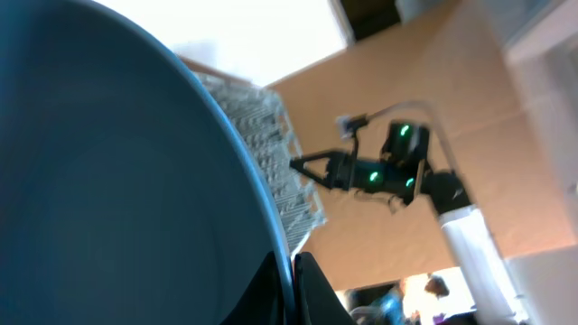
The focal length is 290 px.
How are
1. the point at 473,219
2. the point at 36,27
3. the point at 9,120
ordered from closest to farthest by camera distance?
the point at 36,27 < the point at 9,120 < the point at 473,219

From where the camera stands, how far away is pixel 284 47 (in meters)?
0.88

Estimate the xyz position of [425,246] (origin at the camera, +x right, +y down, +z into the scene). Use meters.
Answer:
(0.449, 0.280, 0.977)

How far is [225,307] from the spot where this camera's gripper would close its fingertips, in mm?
41

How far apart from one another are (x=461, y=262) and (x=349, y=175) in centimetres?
21.8

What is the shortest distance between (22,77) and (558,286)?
3.74 m

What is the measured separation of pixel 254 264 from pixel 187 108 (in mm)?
62

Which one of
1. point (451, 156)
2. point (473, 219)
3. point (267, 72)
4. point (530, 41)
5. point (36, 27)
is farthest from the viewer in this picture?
point (530, 41)

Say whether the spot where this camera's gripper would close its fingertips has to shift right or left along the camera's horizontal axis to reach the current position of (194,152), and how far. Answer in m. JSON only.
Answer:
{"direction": "left", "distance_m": 0.036}

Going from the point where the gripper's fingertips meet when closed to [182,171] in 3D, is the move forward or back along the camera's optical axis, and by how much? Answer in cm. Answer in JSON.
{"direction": "forward", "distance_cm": 2.3}

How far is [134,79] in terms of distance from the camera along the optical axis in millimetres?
113

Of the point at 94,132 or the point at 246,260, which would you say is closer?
the point at 246,260

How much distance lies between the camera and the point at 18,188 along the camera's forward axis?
14.0cm

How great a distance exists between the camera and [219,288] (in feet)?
0.39

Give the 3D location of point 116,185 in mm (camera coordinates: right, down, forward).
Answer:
(-78, 10, 130)

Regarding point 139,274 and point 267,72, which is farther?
point 267,72

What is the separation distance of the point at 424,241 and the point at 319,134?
510mm

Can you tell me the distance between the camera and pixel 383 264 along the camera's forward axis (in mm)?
1027

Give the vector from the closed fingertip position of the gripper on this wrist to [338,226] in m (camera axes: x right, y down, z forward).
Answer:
(0.172, 0.197, 0.978)

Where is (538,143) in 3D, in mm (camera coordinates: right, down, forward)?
(719, -56, 844)

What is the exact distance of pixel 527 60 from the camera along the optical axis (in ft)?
7.68

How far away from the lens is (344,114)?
1032mm

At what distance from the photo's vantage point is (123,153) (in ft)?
0.42

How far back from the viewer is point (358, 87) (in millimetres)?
1009

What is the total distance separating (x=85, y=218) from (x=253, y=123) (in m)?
0.76

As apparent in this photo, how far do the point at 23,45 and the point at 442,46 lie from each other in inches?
40.89

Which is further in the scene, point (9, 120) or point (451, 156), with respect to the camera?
point (451, 156)
